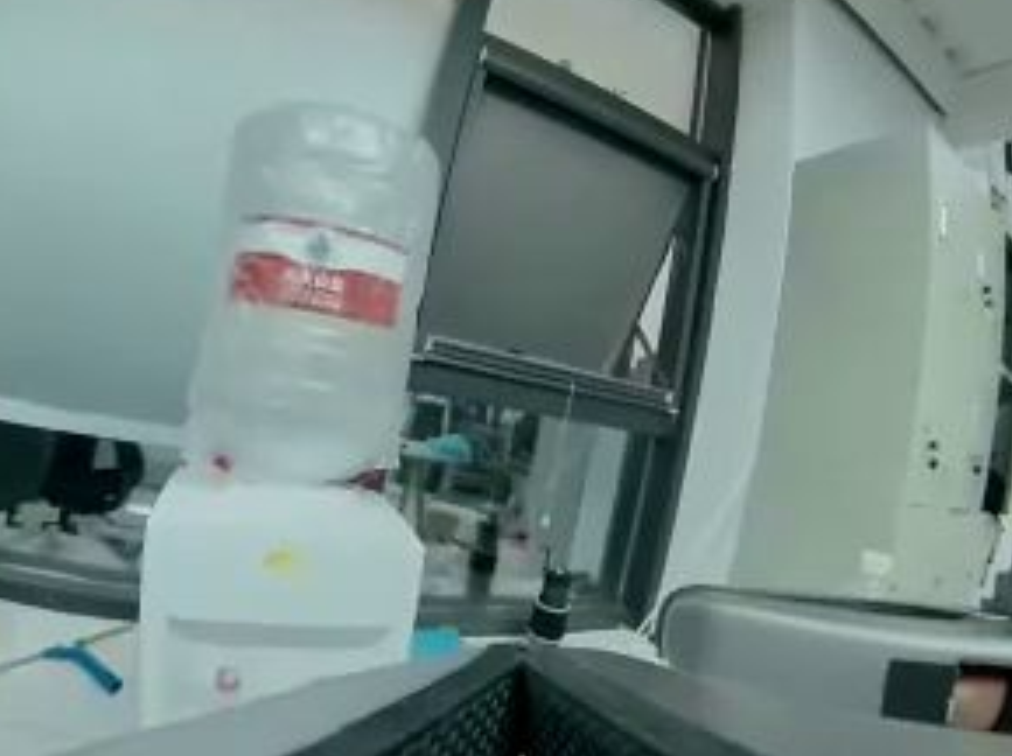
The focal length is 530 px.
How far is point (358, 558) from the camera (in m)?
0.546
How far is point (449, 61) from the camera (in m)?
1.188
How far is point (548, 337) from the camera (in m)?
1.527
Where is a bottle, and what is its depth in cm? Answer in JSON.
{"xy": [330, 194], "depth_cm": 54.5}
